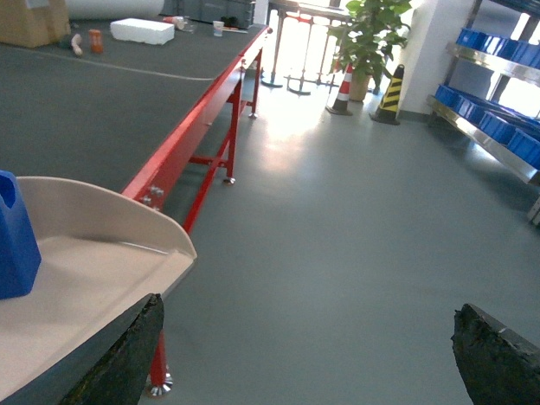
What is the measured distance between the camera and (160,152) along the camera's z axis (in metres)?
0.783

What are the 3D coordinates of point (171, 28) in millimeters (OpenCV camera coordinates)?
(-541, -964, 1921)

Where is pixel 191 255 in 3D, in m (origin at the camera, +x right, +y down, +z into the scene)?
(-0.069, 0.047, 0.307)

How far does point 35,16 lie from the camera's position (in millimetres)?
1344

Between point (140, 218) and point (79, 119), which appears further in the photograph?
point (79, 119)

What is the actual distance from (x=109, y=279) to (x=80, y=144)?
61.3cm

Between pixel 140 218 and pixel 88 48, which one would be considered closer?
pixel 140 218

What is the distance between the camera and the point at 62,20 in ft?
4.912

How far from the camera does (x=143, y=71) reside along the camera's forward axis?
4.418ft

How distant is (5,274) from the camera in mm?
248

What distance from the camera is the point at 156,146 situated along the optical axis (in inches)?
32.66

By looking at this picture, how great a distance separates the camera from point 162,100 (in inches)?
43.38

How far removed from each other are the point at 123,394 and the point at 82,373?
16 mm

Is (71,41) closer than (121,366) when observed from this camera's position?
No

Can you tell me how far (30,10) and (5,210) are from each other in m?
1.485

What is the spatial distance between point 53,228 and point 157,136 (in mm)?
610

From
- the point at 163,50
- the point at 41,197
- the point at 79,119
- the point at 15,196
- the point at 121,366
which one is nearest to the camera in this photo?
the point at 121,366

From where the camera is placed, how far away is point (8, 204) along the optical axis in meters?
0.243

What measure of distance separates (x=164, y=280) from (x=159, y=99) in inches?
37.80

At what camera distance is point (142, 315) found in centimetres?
8.5

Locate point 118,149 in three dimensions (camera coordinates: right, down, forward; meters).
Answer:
(-0.345, -0.121, 0.791)

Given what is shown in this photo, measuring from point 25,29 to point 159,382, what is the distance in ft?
4.479

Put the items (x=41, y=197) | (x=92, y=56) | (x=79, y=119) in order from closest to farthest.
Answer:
(x=41, y=197) → (x=79, y=119) → (x=92, y=56)
